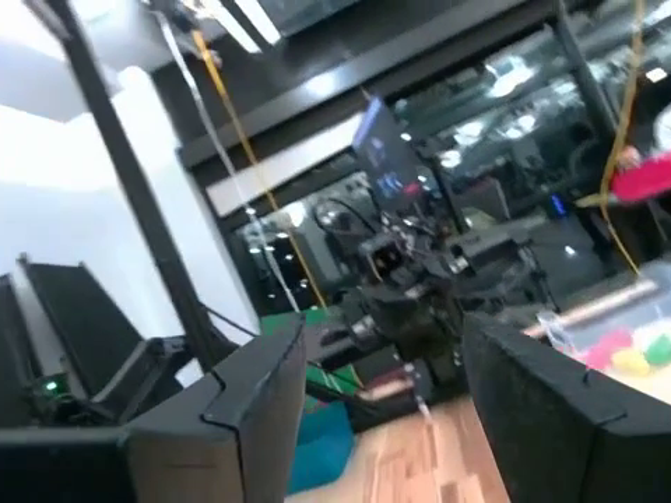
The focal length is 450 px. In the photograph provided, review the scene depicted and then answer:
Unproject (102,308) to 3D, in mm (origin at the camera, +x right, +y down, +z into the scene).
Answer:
(-1373, 335, 2696)

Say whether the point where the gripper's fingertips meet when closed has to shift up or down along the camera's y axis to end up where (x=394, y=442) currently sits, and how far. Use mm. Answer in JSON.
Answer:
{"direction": "down", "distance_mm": 264}

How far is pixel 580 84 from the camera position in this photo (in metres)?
3.56

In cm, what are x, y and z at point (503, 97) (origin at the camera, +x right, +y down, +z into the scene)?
(144.2, -131.9, 381.0)

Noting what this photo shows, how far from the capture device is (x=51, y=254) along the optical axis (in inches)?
113.20

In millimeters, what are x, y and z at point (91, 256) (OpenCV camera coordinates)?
(-1645, 33, 3083)

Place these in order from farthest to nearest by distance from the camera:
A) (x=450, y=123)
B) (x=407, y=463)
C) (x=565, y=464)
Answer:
(x=450, y=123) → (x=407, y=463) → (x=565, y=464)

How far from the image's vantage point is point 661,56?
331.3cm

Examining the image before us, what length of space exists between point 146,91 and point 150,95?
0.05 meters

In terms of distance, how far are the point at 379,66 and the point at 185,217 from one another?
7.455 feet

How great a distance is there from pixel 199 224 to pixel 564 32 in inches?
135.95

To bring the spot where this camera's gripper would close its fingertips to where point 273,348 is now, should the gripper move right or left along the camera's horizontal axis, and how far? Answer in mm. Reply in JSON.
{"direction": "left", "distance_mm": 25}

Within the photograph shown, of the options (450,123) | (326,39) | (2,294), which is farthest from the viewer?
(326,39)

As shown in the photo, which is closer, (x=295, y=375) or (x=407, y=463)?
(x=295, y=375)

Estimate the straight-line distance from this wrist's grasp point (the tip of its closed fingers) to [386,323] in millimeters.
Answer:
438

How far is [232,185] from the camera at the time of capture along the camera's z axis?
14.218 ft

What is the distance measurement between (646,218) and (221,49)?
12.598ft

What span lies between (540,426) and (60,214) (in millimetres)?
3525

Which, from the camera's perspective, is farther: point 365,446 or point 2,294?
point 2,294

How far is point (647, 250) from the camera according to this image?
283.0 centimetres

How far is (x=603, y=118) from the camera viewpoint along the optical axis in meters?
3.50

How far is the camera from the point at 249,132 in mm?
4330

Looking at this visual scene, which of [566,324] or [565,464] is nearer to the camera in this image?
[565,464]

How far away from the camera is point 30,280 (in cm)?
249.5

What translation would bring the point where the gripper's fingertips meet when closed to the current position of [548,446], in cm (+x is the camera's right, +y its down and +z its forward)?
(2.0, 1.2, -4.0)

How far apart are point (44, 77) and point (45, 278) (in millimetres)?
1499

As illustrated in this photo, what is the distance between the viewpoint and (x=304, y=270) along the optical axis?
4.26 m
